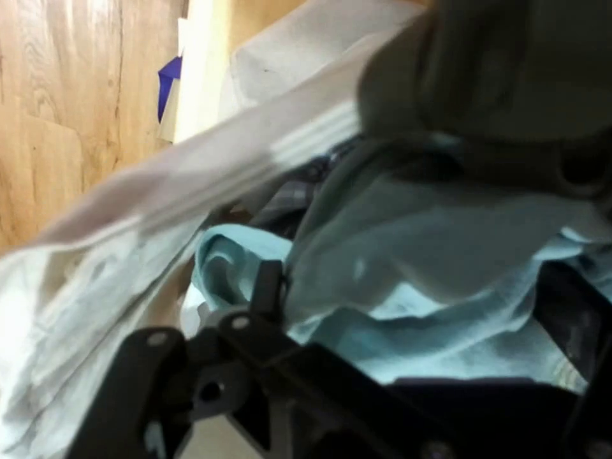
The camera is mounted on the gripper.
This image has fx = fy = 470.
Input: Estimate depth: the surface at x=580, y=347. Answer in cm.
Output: 13.1 centimeters
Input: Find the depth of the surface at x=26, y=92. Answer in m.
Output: 1.039 meters
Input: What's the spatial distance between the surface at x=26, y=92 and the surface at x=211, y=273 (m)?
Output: 1.009 meters
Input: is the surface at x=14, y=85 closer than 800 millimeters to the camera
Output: no
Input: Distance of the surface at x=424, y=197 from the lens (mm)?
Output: 124 millimeters
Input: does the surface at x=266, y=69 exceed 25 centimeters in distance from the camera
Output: yes
